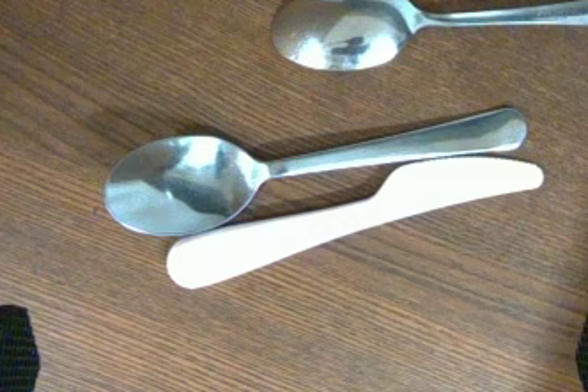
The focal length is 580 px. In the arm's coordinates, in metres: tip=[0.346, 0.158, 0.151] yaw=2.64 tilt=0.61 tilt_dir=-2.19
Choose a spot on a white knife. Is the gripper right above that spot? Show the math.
White knife: at (213, 256)
Going straight down, the gripper lands at: (279, 261)
Gap right in the image ≈ -0.029 m
Gap up in the image ≈ 0.002 m
Image right, in the arm's axes = (cos(yaw), sin(yaw)) = (cos(2.64), sin(2.64)) = (-0.877, 0.481)
Image up, in the arm's axes = (-sin(yaw), cos(yaw)) = (-0.481, -0.877)
Move = gap right × image right + gap up × image up = -0.029 × (-0.877, 0.481) + 0.002 × (-0.481, -0.877) = (0.024, -0.016) m
New position = tip + move = (0.346, 0.158) + (0.024, -0.016) = (0.370, 0.142) m
Distance to move = √(0.024² + (-0.016)²) = 0.029 m
Lined up (within 0.02 m)? 0.029 ≥ 0.02, so no
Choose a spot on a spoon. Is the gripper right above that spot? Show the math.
Spoon: at (348, 25)
Going straight down, the gripper lands at: (279, 261)
Gap right in the image ≈ 0.030 m
Gap up in the image ≈ 0.106 m
Image right, in the arm's axes = (cos(yaw), sin(yaw)) = (cos(2.64), sin(2.64)) = (-0.877, 0.481)
Image up, in the arm's axes = (-sin(yaw), cos(yaw)) = (-0.481, -0.877)
Move = gap right × image right + gap up × image up = 0.030 × (-0.877, 0.481) + 0.106 × (-0.481, -0.877) = (-0.077, -0.079) m
New position = tip + move = (0.346, 0.158) + (-0.077, -0.079) = (0.269, 0.079) m
Distance to move = √((-0.077)² + (-0.079)²) = 0.110 m
Lined up (within 0.02 m)? 0.110 ≥ 0.02, so no
